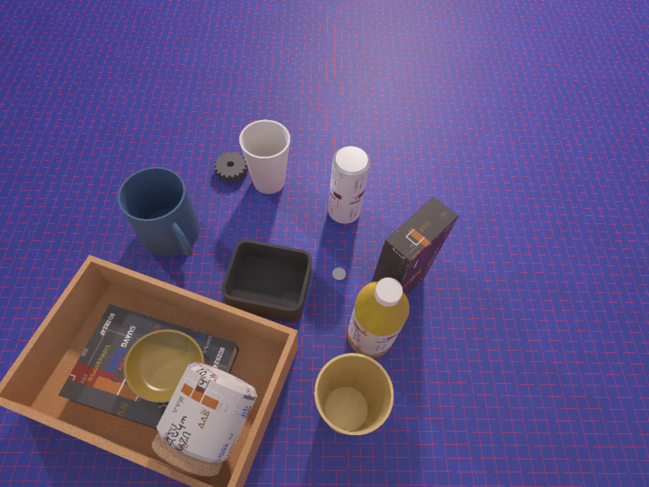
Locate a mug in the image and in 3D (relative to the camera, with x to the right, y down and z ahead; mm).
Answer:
[156,201], at (-263, -66, 720)

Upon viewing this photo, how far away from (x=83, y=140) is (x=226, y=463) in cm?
59.5

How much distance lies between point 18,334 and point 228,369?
30.0 centimetres

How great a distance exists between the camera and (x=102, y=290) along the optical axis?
26.01 inches

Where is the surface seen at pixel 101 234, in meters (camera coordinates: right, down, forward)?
(-0.349, -0.013, 0.717)

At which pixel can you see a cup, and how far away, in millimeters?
[354, 394], 613 millimeters

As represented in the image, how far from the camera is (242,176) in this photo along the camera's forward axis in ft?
2.54

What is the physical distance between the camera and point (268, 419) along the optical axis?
1.901 feet

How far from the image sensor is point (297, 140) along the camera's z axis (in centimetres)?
82.8

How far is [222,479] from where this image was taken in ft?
1.83

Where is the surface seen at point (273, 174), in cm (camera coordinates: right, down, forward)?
(-7.9, -10.8, 71.5)

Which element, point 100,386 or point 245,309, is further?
point 245,309

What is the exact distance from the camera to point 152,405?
0.56 meters

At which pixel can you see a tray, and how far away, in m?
[268,280], 0.689 m

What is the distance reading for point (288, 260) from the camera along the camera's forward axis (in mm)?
695

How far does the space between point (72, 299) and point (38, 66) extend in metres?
0.55

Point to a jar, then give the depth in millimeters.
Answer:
[203, 420], 475 millimeters

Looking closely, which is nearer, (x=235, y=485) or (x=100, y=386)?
(x=235, y=485)

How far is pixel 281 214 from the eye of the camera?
750 millimetres

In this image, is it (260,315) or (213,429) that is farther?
(260,315)

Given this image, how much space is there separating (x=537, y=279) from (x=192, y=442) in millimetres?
545
